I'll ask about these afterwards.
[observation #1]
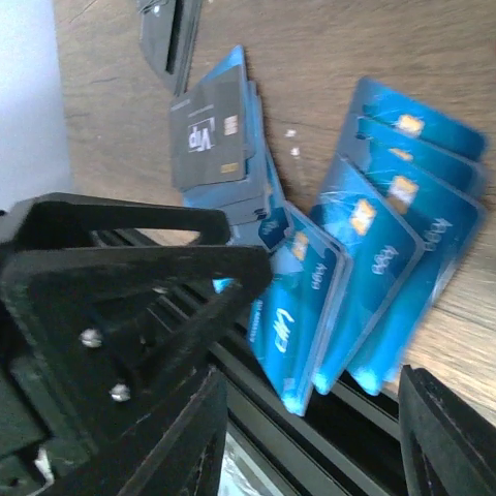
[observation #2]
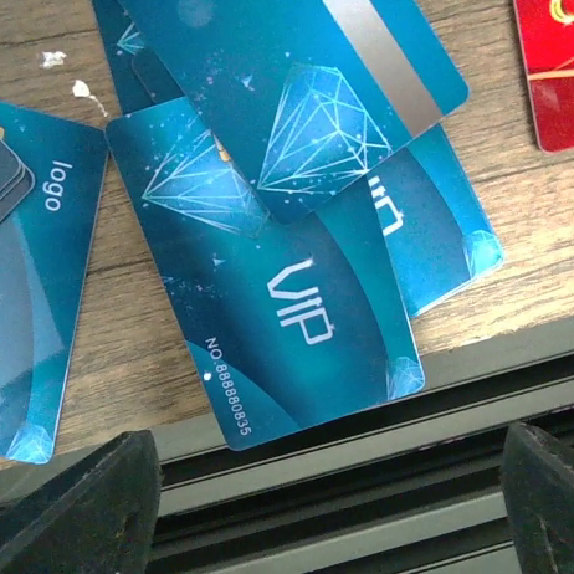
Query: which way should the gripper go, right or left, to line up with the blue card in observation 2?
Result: Left
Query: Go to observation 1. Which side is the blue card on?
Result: Right
